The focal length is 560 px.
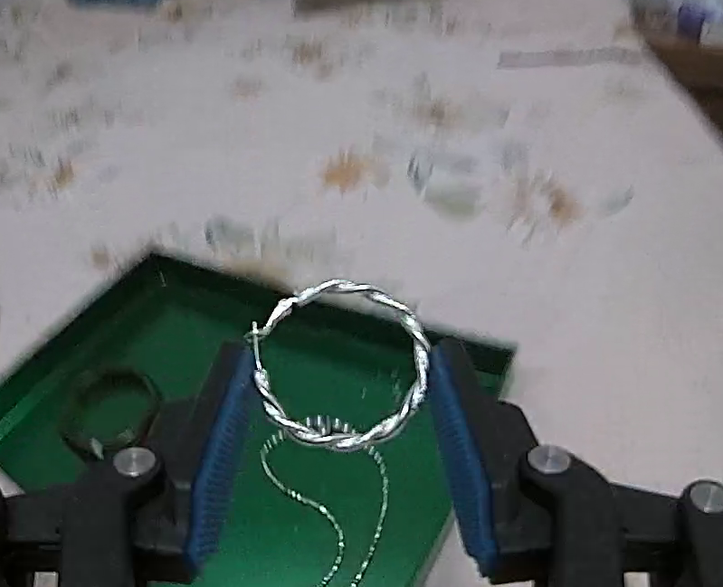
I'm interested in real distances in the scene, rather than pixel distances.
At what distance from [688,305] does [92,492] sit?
0.41 m

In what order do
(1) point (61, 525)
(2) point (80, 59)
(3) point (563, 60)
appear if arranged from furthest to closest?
1. (2) point (80, 59)
2. (3) point (563, 60)
3. (1) point (61, 525)

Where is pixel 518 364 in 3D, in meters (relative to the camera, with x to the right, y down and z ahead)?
(0.101, 0.047, 0.349)

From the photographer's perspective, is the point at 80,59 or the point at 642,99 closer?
the point at 642,99

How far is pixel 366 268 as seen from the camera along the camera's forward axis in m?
0.44

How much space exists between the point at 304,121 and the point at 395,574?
543mm

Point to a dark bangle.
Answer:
(109, 403)

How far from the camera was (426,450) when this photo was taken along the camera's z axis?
1.009ft

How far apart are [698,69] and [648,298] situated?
106.9 centimetres

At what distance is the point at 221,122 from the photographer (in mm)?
679

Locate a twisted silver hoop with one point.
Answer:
(396, 418)

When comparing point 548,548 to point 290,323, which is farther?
point 290,323

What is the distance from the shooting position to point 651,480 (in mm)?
266

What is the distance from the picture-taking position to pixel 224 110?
0.71 m

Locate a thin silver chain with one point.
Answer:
[340,541]

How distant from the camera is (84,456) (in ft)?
1.02

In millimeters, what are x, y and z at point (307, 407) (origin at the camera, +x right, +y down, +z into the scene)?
(-33, 71, 340)

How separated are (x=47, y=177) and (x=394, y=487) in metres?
0.57

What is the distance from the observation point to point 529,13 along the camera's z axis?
921mm

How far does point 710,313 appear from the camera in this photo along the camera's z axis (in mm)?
353
